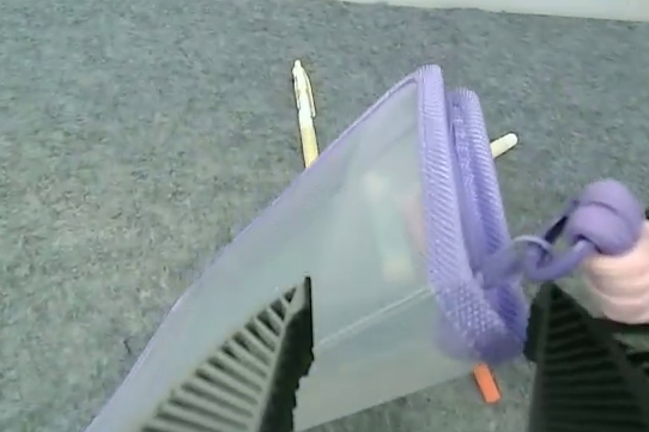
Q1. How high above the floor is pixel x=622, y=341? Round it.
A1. About 22 centimeters.

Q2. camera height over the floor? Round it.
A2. About 31 centimeters.

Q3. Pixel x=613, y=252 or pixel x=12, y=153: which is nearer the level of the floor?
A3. Pixel x=12, y=153.

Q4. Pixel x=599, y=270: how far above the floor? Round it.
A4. About 23 centimeters.

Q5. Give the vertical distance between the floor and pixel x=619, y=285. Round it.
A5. About 23 centimeters.

